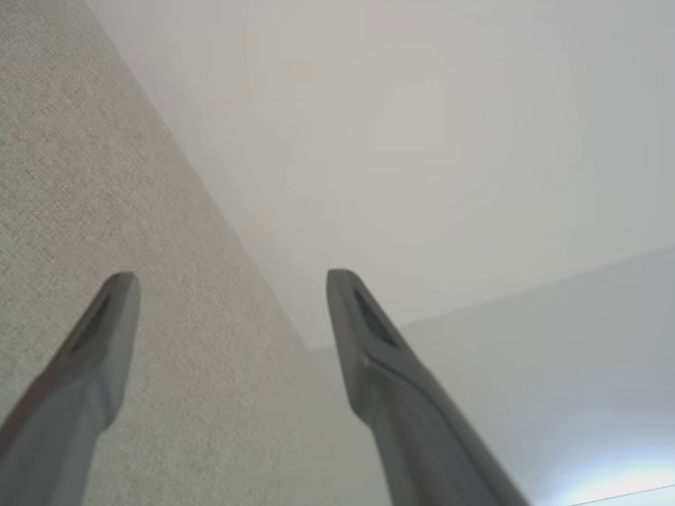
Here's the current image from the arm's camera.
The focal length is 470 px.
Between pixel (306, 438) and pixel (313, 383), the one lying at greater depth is pixel (313, 383).
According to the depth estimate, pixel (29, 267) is 0.184 m from the camera.
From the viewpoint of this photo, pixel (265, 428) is 0.340 m away.
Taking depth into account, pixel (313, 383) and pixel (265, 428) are 0.131 m apart.
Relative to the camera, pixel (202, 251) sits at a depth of 0.342 m.
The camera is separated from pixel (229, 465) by 0.284 m.
